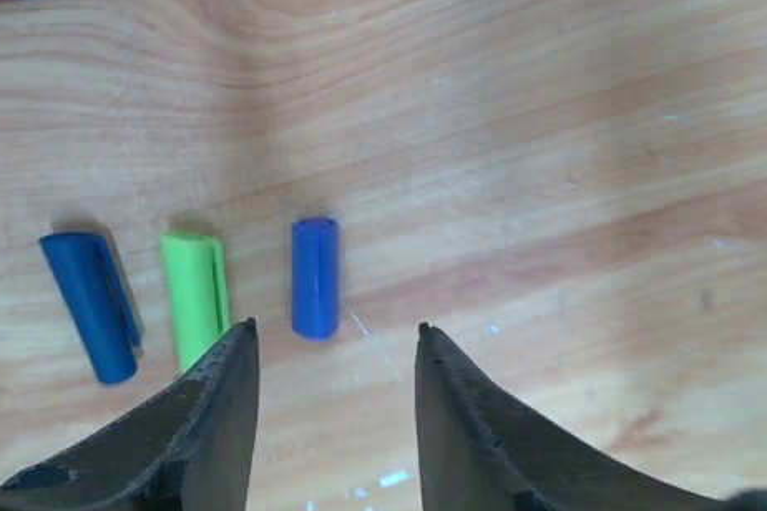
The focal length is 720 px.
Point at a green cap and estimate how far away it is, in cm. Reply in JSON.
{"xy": [193, 253], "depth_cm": 17.6}
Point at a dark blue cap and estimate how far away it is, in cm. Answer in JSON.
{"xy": [75, 249], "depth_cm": 17.3}
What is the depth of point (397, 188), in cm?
18.8
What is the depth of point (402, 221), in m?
0.191
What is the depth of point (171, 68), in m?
0.173
